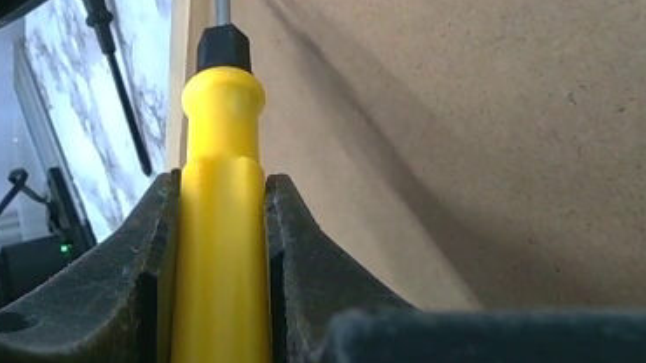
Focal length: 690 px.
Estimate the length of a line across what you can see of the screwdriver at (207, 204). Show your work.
Physical size: about 1.6 cm
Edges: (178, 204), (262, 204)
Apparent size = 262 - 178 = 84 px
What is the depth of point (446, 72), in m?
0.13
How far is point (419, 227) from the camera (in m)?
0.14
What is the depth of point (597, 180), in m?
0.10
